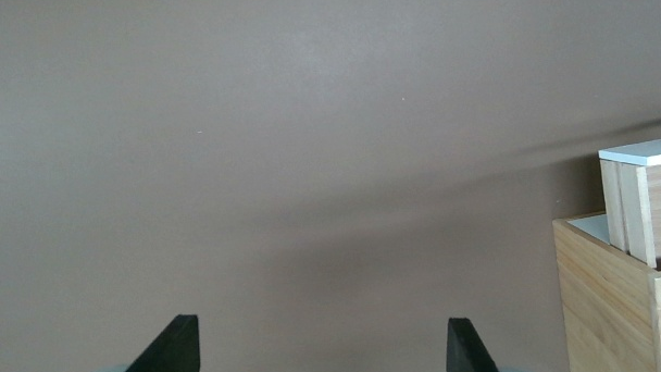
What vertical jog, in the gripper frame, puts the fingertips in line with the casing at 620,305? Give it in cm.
The gripper should go 11 centimetres down.

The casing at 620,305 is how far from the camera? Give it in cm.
Estimated at 45 centimetres.

